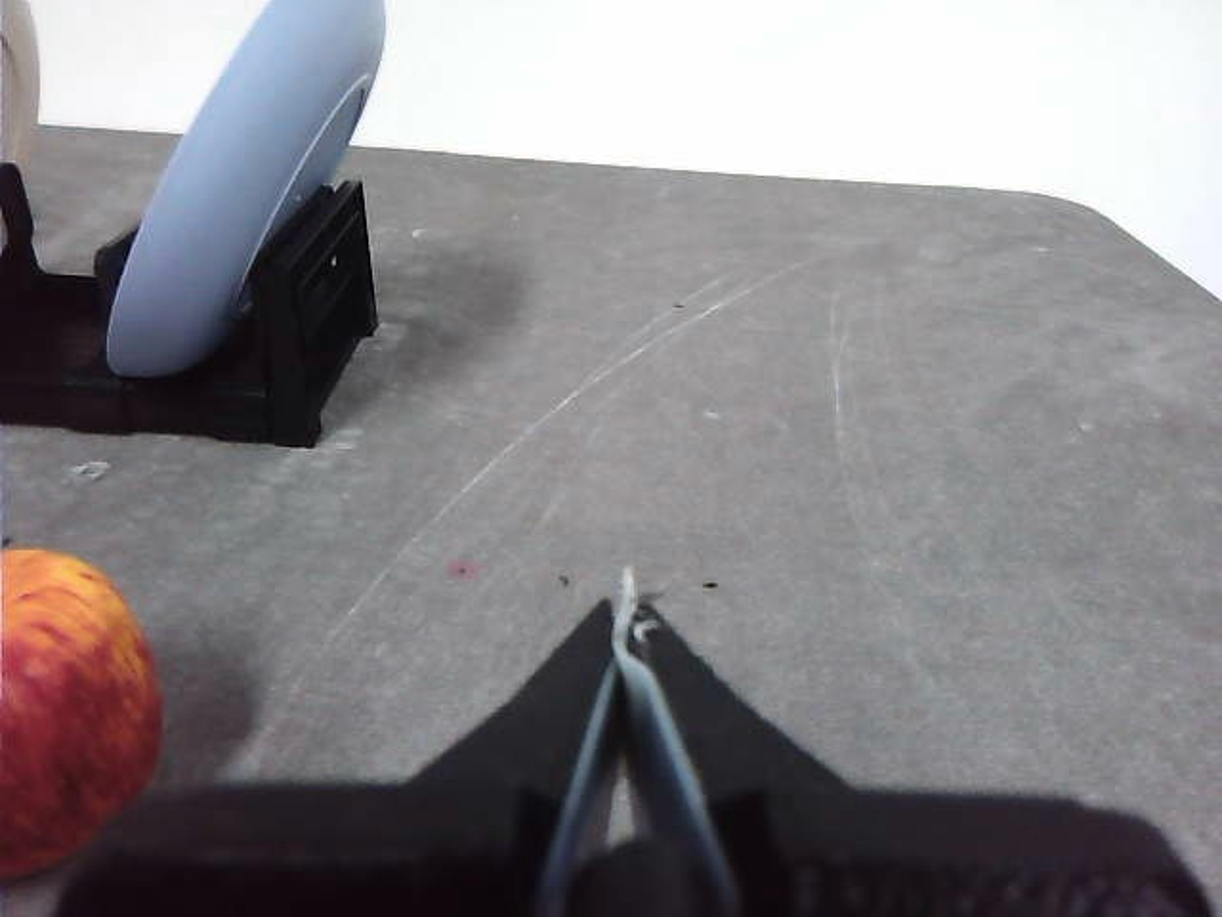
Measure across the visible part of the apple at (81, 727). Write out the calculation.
Real size ≈ 6.7 cm
Edges: (81, 560), (81, 847)
Apparent size = 847 - 560 = 287 px
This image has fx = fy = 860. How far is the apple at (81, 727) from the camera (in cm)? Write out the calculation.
Distance = focal length × real size / apparent size = 860 × 6.7 / 287 = 20.1 cm
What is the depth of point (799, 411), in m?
0.420
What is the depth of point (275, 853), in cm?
5.2
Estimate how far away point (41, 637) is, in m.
0.189
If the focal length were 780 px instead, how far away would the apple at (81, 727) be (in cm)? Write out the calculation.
Distance = focal length × real size / apparent size = 780 × 6.7 / 287 = 18.2 cm
